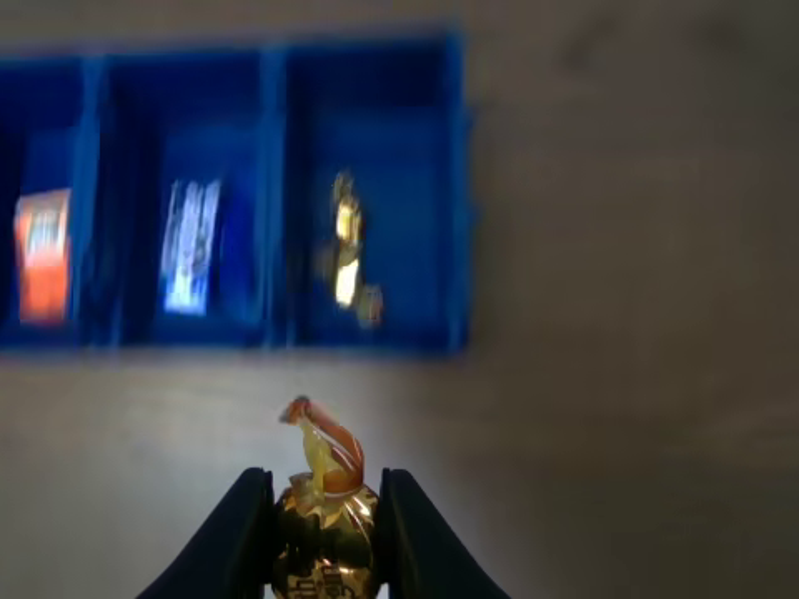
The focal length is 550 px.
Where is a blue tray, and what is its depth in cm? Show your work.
Location: (190, 325)
Edges: (183, 50), (183, 346)
Span in the image = 346 - 50 = 296 px
True span ≈ 16.6 cm
Depth = focal length · true span / span in the image = 550 · 16.6 / 296 = 30.8 cm
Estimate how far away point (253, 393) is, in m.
0.338
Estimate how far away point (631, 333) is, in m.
0.326
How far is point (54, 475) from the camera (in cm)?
34.0
